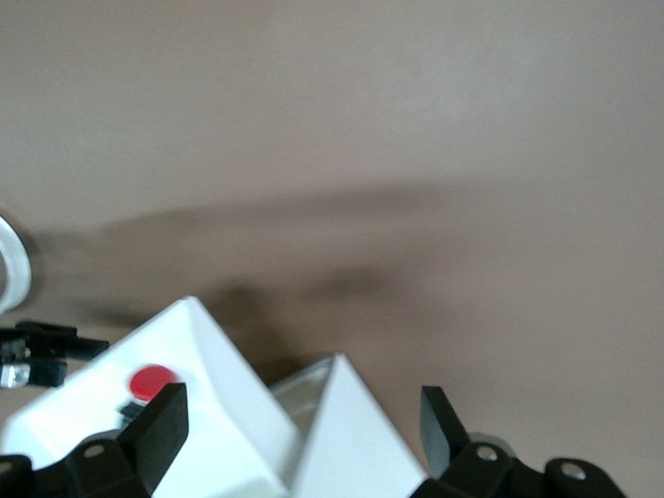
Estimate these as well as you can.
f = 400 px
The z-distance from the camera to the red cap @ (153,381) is 0.35 meters.
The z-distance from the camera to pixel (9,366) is 0.36 meters.
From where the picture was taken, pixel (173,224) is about 0.48 meters away.
